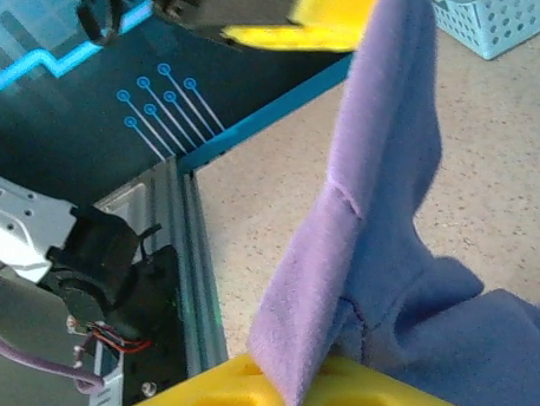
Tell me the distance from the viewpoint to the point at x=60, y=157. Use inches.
28.5
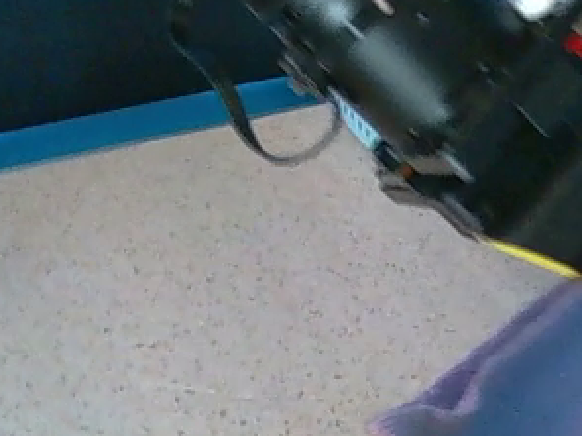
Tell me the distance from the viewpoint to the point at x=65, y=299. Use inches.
21.8
